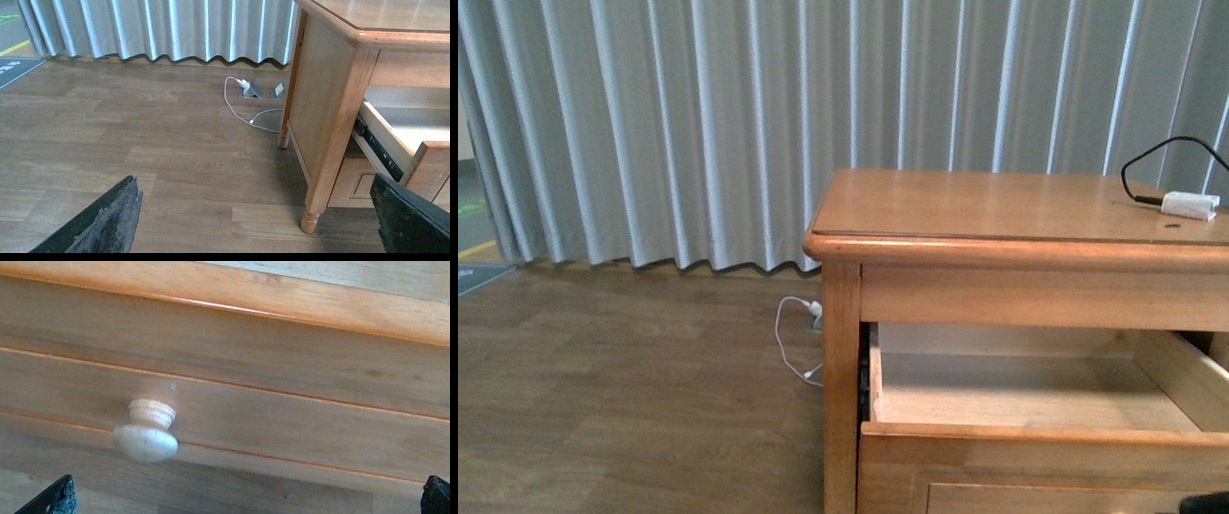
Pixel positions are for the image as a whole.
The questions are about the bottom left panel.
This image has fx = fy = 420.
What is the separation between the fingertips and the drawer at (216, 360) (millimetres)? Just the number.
40
